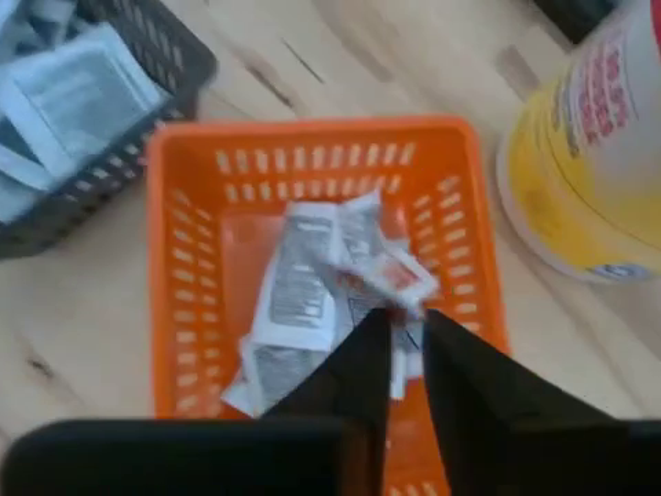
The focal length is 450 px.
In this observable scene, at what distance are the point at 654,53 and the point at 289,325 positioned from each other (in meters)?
0.145

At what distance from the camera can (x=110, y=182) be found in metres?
0.173

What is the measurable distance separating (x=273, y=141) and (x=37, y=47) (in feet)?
0.389

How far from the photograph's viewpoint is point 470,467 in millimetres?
71

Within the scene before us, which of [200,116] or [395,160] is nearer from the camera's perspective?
[395,160]

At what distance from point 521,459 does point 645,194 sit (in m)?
0.109

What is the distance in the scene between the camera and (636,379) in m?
0.198

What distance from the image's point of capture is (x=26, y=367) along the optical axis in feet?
0.605

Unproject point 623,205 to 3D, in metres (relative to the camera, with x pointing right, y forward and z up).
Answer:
(0.093, 0.134, 0.013)

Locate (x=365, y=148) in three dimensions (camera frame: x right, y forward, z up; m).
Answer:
(0.013, 0.166, 0.037)

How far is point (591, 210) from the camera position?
0.483 feet

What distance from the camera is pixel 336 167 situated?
0.177 meters

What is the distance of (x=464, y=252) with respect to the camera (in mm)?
156

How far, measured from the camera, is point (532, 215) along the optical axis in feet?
0.593

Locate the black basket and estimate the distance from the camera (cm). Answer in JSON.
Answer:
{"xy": [159, 57], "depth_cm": 18.5}

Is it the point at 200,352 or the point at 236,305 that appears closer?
the point at 200,352

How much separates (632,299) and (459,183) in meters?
0.121

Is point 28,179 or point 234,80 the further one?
point 234,80
